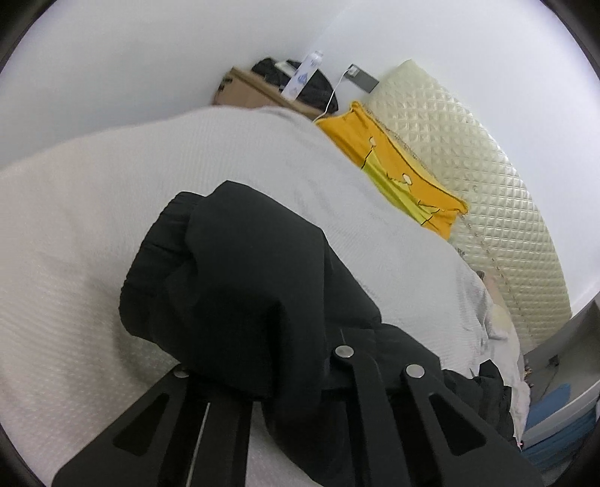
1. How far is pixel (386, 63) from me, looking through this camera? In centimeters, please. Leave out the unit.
75.5
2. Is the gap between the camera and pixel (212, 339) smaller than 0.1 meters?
Yes
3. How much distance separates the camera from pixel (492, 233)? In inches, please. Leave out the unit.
29.1
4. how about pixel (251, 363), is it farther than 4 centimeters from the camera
Yes
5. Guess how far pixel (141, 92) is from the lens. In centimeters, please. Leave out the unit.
51.3
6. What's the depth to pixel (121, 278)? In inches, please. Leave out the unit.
6.1
